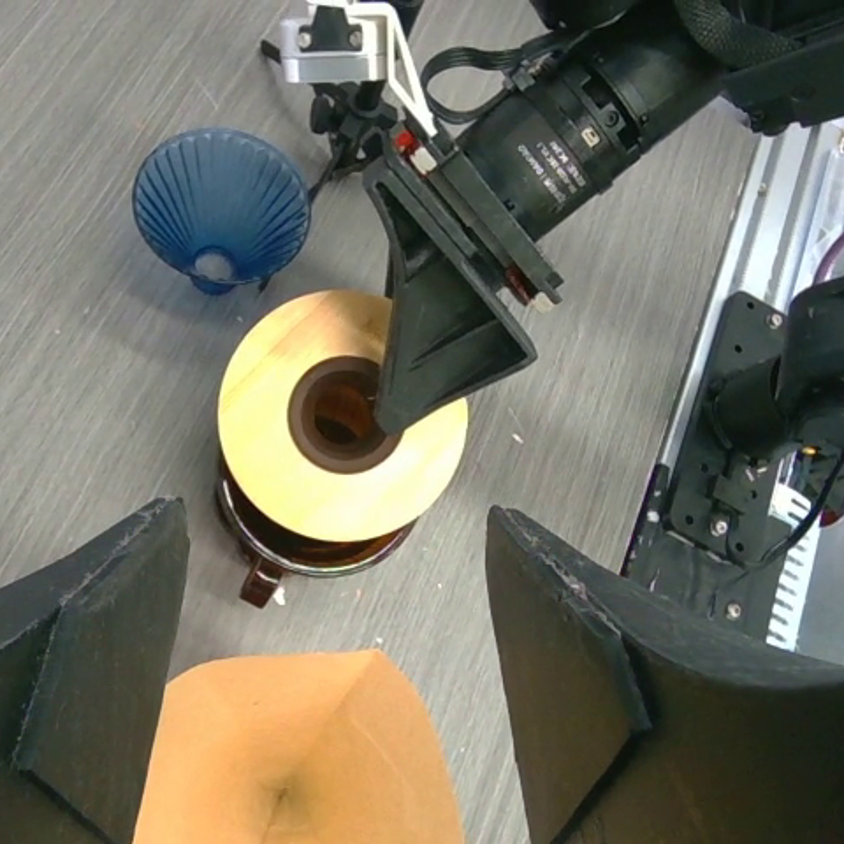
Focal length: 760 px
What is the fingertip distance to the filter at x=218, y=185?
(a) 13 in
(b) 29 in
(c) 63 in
a
